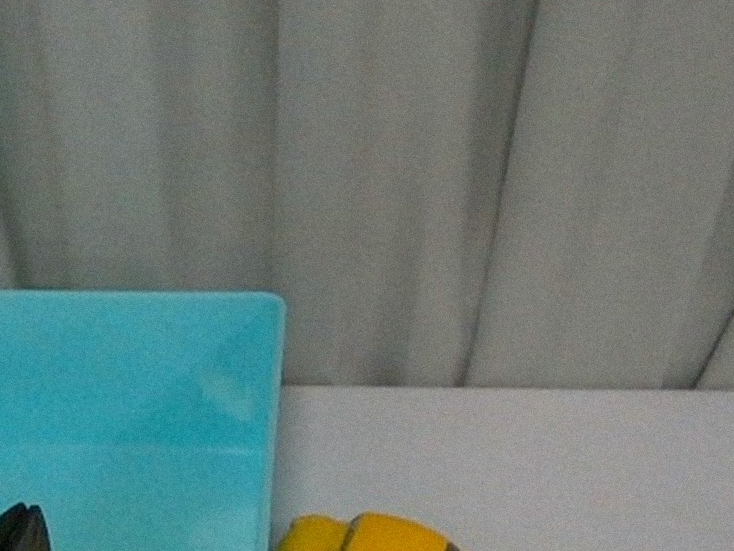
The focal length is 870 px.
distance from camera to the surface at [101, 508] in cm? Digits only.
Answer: 45.3
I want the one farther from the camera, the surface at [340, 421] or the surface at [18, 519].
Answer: surface at [340, 421]
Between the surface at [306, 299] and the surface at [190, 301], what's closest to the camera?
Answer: surface at [190, 301]
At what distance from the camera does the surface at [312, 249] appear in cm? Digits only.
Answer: 51.1
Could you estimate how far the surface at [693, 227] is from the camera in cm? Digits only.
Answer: 51.6
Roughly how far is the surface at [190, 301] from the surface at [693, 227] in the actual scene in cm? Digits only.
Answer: 29.0
